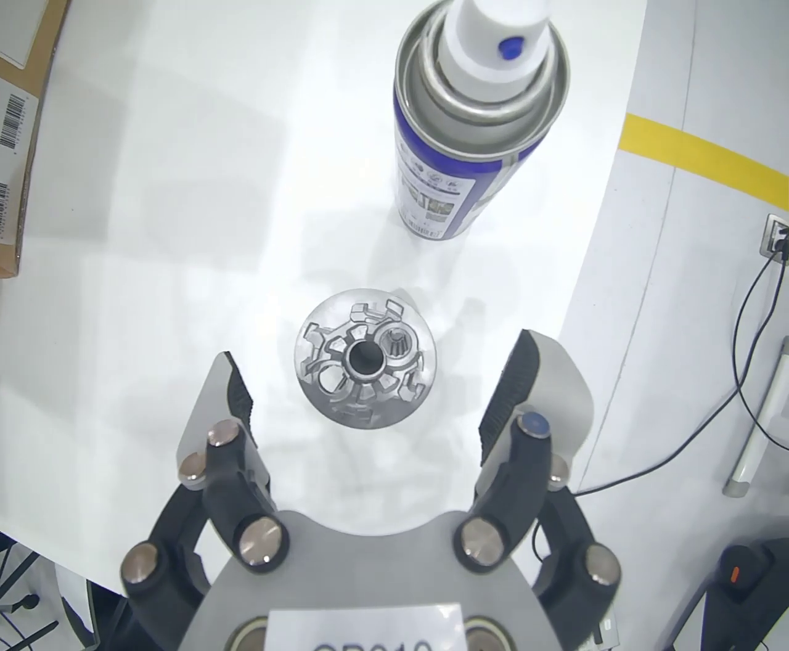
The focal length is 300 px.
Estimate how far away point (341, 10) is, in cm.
15.2
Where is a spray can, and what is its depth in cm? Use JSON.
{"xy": [481, 71], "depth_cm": 5.4}
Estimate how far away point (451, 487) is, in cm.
17.8
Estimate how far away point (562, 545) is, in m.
0.072
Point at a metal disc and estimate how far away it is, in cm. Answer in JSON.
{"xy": [365, 351], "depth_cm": 12.3}
